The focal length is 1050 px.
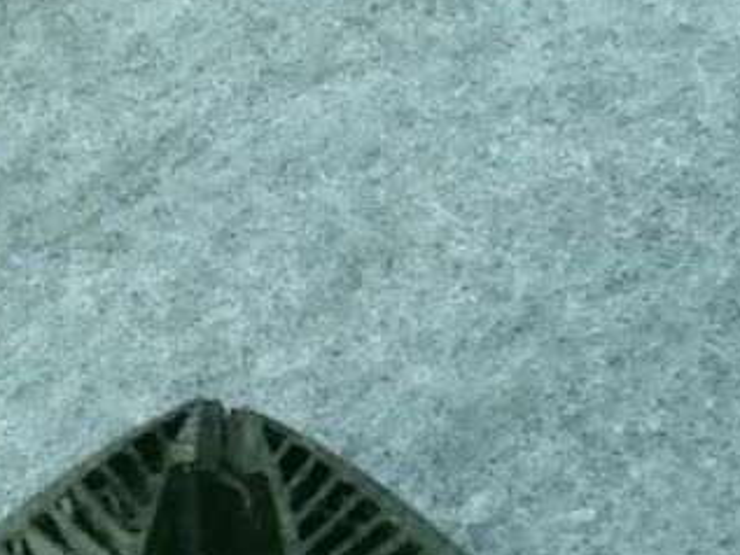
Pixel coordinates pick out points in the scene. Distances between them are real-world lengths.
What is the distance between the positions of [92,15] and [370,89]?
62mm

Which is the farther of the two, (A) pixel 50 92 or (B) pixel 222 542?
(A) pixel 50 92

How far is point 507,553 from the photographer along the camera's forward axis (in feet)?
0.516

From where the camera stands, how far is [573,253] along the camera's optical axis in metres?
0.173

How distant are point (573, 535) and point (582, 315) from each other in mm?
34

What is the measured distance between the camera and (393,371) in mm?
169

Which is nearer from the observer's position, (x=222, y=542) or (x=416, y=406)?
(x=222, y=542)

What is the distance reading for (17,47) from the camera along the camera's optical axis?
8.22 inches

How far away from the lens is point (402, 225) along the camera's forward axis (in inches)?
7.05

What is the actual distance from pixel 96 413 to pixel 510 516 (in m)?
0.069

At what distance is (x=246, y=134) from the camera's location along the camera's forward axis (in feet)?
0.630

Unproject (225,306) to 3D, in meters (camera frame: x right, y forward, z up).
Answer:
(-0.025, 0.178, -0.005)

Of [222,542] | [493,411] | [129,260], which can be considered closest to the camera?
[222,542]

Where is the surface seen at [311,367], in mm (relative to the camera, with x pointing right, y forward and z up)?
(-10, 171, -15)

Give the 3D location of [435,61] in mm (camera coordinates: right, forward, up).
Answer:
(12, 191, 39)

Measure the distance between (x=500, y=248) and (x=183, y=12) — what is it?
0.268 feet

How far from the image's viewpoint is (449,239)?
0.177m

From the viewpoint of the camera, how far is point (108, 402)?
0.174 metres

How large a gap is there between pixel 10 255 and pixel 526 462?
99 mm

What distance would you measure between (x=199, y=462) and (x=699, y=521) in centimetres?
7.8

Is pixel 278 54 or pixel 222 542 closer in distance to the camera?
pixel 222 542

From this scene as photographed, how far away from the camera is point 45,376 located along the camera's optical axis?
17.8 cm

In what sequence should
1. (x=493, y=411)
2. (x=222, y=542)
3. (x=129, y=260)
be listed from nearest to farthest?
(x=222, y=542), (x=493, y=411), (x=129, y=260)
